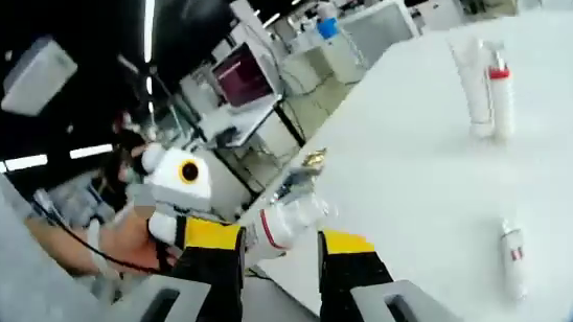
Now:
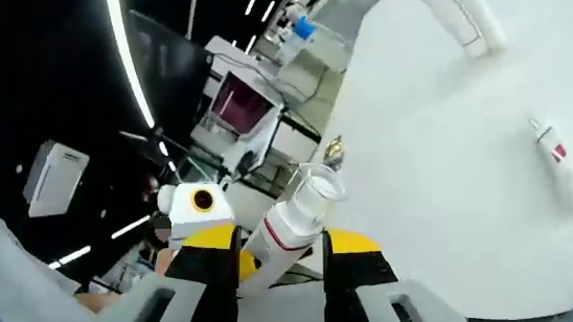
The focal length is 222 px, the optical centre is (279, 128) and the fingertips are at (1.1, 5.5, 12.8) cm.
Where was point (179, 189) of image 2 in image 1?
[170, 154]
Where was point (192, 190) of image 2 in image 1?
[182, 160]
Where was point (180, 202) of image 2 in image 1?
[168, 167]
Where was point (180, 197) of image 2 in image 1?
[169, 162]
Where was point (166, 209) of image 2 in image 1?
[151, 167]
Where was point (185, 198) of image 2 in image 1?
[174, 165]
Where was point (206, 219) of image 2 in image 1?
[187, 191]
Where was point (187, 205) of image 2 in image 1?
[174, 173]
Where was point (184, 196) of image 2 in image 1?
[174, 163]
